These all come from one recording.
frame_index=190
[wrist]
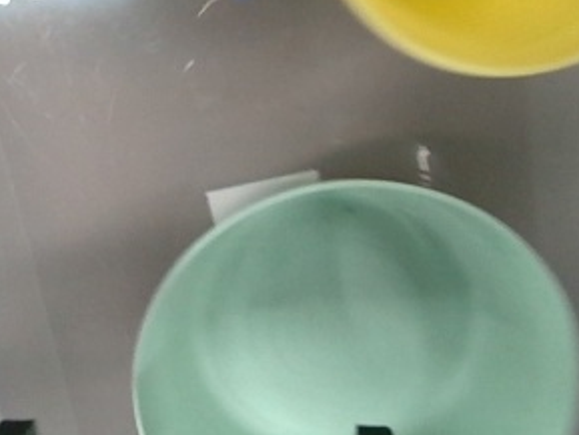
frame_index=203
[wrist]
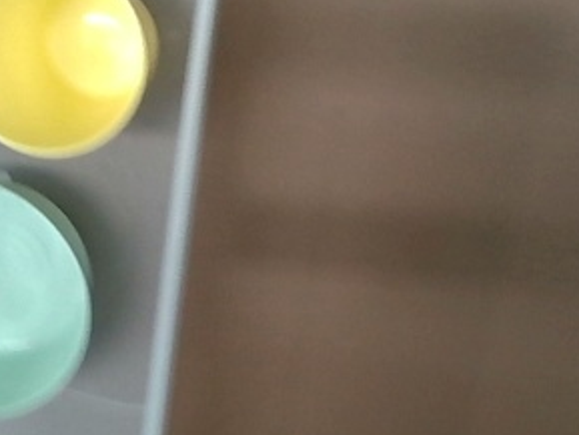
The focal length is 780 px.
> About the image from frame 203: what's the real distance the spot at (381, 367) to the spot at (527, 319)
Taking depth into account, the spot at (381, 367) and the spot at (527, 319) are 7.7cm apart.
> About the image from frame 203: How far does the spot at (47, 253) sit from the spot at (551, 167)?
Measured in 3D, the distance from the spot at (551, 167) to the spot at (47, 253) is 25.4cm.
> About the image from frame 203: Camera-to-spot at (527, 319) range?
The camera is separated from the spot at (527, 319) by 39.7cm.
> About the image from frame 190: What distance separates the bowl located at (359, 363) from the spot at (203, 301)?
distance from the bowl located at (359, 363) to the spot at (203, 301) is roughly 5.8cm
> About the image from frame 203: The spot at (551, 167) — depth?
The depth of the spot at (551, 167) is 37.5cm.
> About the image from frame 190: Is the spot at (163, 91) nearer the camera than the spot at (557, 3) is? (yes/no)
no
